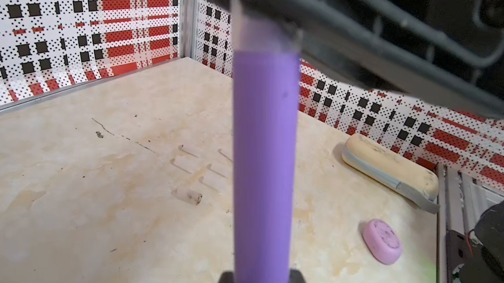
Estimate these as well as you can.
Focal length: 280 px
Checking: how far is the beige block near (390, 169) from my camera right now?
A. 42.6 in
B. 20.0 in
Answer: B
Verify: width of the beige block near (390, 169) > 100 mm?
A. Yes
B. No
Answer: B
